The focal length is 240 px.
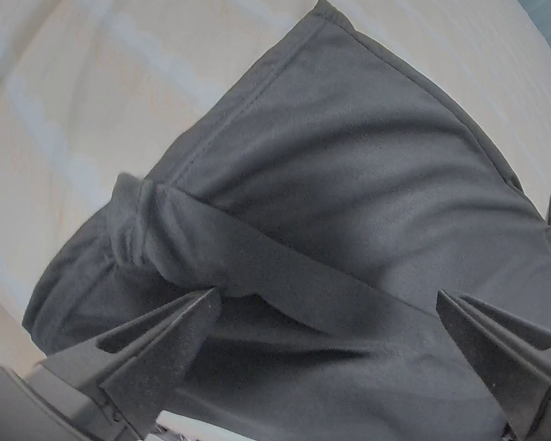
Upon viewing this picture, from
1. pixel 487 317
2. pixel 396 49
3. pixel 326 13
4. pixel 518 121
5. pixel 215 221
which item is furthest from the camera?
pixel 518 121

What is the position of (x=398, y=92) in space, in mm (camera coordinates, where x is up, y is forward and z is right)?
(95, 143, 89)

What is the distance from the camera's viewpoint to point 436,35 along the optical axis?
17.1 centimetres

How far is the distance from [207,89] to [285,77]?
47 mm

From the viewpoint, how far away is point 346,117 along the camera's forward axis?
0.132 meters

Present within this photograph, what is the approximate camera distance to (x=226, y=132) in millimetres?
119

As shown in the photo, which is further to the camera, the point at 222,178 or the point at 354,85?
the point at 354,85

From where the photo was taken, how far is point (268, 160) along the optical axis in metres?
0.120

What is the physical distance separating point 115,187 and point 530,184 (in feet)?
1.386

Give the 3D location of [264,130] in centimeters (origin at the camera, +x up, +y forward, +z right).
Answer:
(4.8, 12.2, -0.7)

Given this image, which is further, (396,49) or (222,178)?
(396,49)

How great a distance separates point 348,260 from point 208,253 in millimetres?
72

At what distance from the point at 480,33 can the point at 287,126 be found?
39.1 cm

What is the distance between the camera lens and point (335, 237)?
0.125 m

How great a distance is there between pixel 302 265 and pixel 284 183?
42 mm

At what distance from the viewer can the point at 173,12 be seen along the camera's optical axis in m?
0.119

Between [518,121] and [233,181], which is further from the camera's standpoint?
[518,121]

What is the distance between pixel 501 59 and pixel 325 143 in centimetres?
39.8

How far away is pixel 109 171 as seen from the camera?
4.40 inches

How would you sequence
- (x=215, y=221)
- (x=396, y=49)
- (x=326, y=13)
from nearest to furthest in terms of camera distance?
(x=215, y=221) < (x=326, y=13) < (x=396, y=49)

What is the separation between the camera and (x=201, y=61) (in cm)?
12.3

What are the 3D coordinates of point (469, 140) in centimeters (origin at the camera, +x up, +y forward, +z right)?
(6.9, 16.1, 17.6)

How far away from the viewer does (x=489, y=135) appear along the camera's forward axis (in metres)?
0.178
